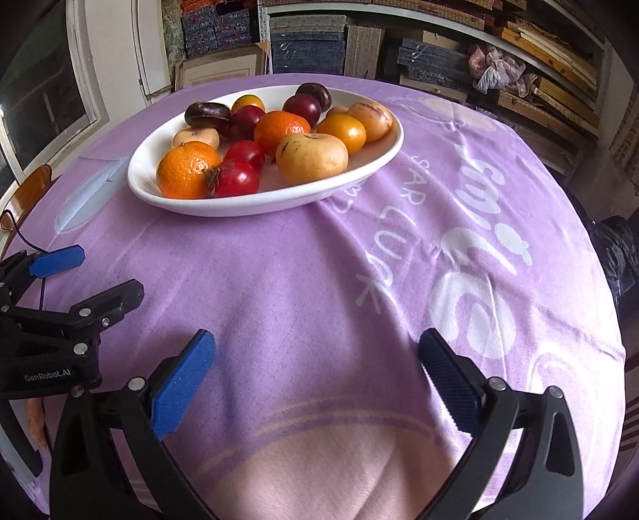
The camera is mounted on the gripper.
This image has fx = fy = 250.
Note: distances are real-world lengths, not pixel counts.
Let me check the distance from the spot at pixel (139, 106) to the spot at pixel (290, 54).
Estimated: 944 mm.
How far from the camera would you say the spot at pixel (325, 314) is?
Somewhere near 125 mm.
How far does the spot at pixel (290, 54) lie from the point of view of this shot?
Depth: 954 mm.
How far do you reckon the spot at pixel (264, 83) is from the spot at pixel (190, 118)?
They're about 374 mm apart.
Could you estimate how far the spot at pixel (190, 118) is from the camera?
It's about 175 mm away.
